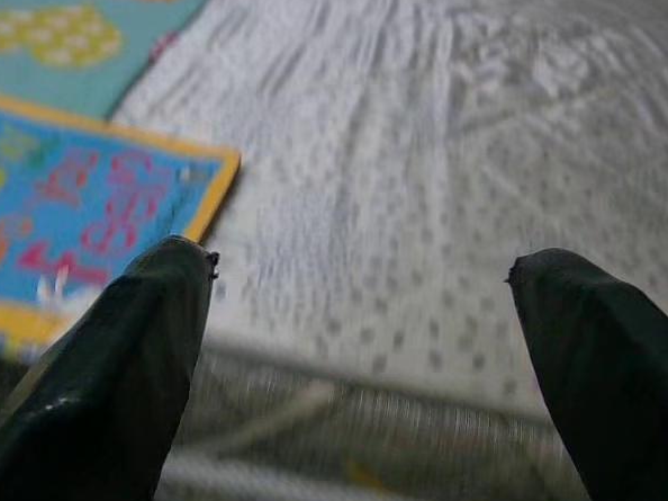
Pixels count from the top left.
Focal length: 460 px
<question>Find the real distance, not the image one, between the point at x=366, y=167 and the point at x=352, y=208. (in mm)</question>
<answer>45mm</answer>
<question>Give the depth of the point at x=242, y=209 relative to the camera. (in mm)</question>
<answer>272mm</answer>
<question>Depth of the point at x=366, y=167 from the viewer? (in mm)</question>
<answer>317mm</answer>
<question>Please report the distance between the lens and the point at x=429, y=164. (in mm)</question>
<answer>328mm</answer>
